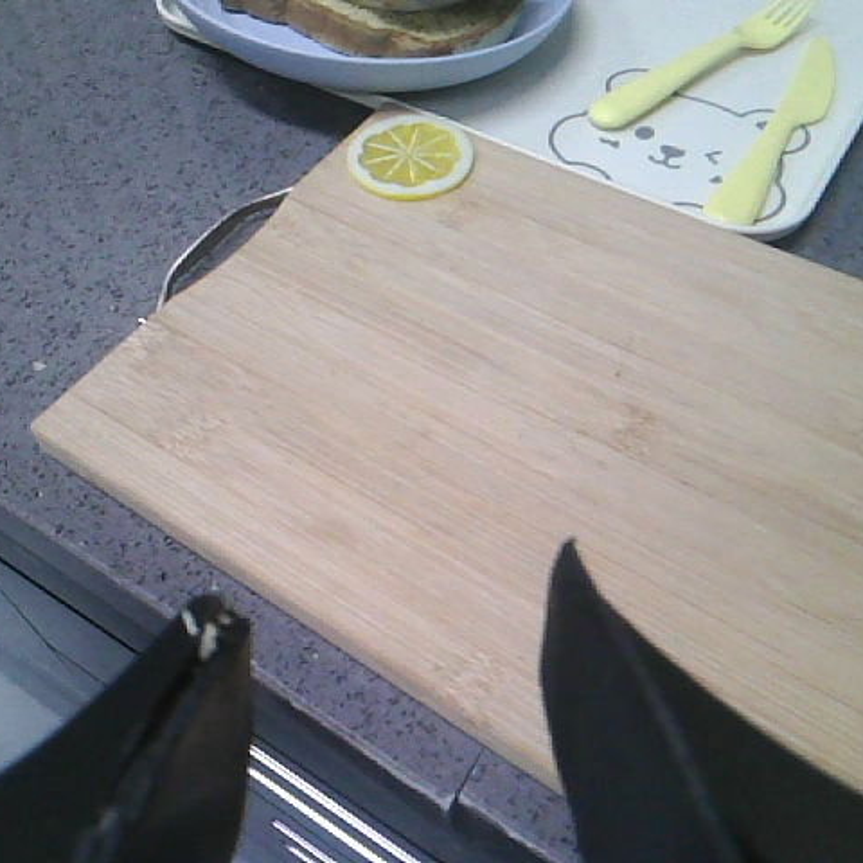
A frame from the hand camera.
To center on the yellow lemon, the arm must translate right.
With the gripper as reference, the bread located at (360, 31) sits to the left.
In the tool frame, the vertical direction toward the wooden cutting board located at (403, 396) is down.
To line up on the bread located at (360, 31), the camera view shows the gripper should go up.
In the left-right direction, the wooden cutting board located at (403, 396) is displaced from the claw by 7 millimetres right.
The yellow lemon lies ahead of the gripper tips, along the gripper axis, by 327 millimetres.
